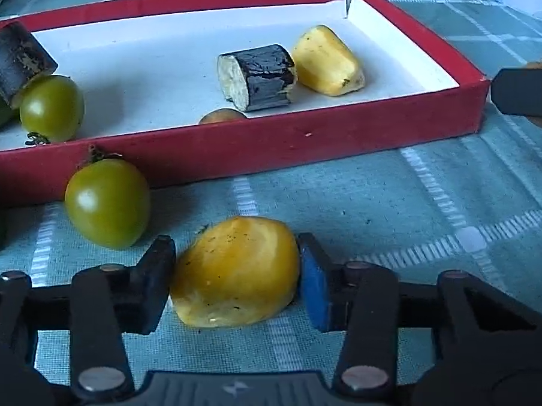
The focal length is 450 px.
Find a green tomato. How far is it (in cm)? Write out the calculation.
Location: (107, 196)
Edges: (107, 158), (107, 247)
Span in pixels = 247 - 158 = 89 px
Real span ≈ 3.5 cm
Depth = focal length · real span / span in pixels = 450 · 3.5 / 89 = 17.7 cm
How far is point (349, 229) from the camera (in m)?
0.184
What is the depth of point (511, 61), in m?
0.330
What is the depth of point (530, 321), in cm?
6.7
